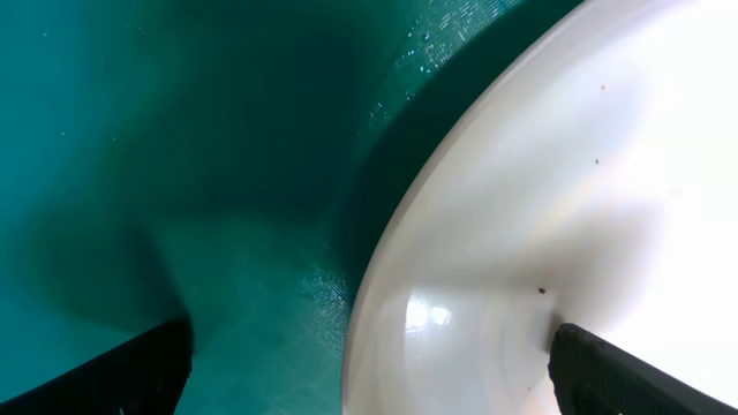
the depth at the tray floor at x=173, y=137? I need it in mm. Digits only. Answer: 79
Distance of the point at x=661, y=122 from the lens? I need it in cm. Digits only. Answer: 8.5
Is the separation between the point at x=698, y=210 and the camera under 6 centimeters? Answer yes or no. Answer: no
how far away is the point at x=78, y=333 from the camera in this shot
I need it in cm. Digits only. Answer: 9.6
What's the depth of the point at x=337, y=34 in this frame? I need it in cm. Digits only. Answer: 7.4
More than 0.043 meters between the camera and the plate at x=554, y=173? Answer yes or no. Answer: yes
